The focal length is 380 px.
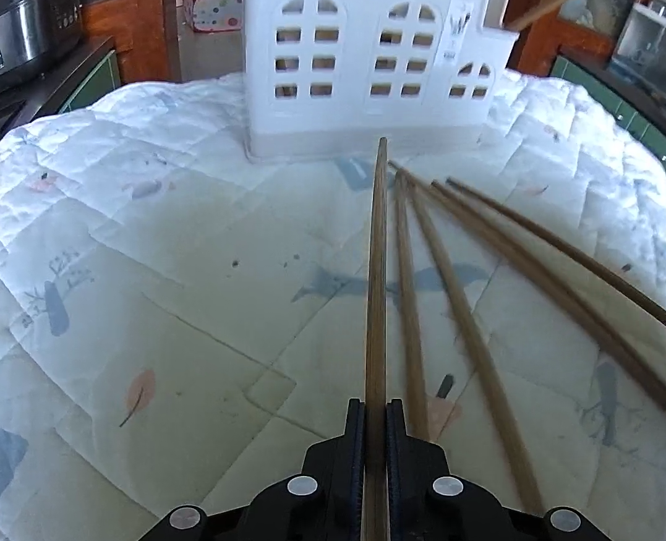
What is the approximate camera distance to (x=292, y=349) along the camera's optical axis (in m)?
0.166

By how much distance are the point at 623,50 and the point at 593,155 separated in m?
1.255

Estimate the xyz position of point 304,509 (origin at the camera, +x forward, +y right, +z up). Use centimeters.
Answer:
(6.9, -0.7, -5.0)

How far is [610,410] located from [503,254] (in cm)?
11.1

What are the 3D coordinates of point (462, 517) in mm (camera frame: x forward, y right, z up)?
(61, 25, -48)

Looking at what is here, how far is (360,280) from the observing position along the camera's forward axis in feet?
0.635

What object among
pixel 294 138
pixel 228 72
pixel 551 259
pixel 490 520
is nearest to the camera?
pixel 490 520

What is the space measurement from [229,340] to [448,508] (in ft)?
0.413

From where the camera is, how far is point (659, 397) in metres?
0.150

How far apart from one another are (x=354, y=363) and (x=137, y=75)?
3.362 ft

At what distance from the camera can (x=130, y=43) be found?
75.0 centimetres

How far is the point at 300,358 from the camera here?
164 millimetres

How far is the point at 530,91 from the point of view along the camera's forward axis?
39.3 cm

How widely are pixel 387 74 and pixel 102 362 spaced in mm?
232

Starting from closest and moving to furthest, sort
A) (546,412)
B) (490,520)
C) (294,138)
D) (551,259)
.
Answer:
1. (490,520)
2. (546,412)
3. (551,259)
4. (294,138)

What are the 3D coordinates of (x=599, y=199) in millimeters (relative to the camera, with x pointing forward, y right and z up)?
(272, 230, 70)

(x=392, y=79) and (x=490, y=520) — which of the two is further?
(x=392, y=79)

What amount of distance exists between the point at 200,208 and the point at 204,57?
120.31 inches

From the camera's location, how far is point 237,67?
95.52 inches

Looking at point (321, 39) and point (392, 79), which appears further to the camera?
point (392, 79)

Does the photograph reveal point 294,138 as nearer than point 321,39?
No

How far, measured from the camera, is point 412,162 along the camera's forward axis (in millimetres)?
268

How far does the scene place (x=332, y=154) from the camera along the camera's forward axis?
264 millimetres
